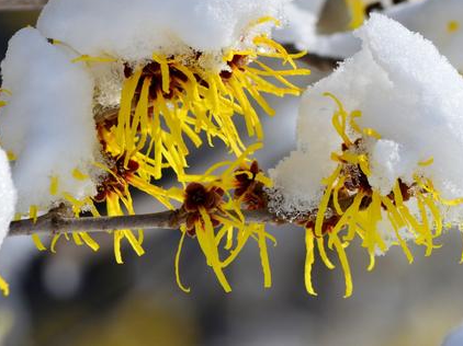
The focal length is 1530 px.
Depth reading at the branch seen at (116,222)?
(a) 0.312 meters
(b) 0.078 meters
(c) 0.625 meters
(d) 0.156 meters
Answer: a
